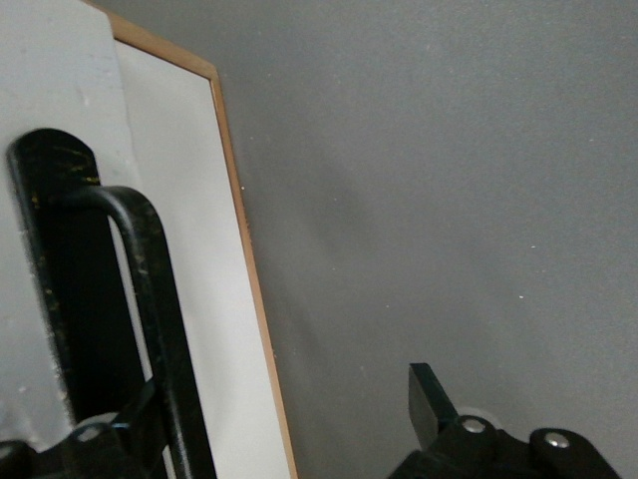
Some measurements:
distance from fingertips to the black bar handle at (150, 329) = 7.3 cm
